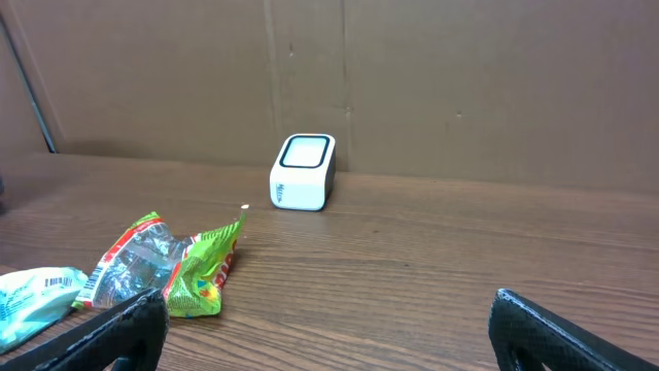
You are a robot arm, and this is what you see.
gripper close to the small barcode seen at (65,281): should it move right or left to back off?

right

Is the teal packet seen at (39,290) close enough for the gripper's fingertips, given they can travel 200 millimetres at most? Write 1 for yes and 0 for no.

0

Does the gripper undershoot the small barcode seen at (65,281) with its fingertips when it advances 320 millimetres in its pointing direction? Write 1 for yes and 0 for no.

0

